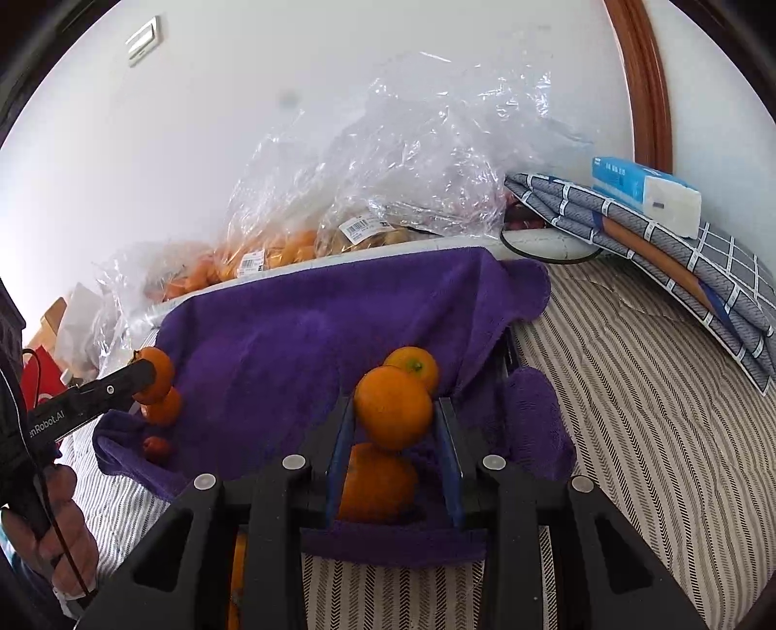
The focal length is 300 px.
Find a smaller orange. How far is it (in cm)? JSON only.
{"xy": [416, 362], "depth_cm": 15.2}
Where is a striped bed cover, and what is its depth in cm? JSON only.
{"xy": [629, 379], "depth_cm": 14.3}
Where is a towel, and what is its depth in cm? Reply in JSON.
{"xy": [265, 355], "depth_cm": 23.5}
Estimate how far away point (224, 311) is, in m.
0.28
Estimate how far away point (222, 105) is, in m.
0.30
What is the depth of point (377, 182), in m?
0.31
